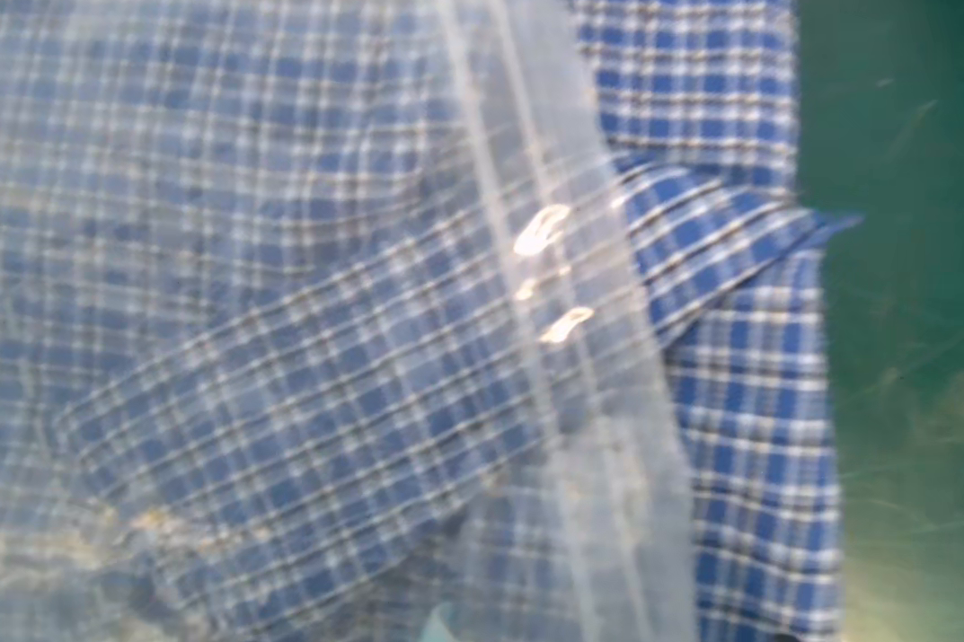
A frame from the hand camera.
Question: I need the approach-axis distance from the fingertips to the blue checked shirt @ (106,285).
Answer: Close to 3.3cm.

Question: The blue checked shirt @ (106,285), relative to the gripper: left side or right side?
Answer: Should be left.

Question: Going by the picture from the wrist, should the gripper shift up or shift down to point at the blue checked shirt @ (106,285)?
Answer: Up.

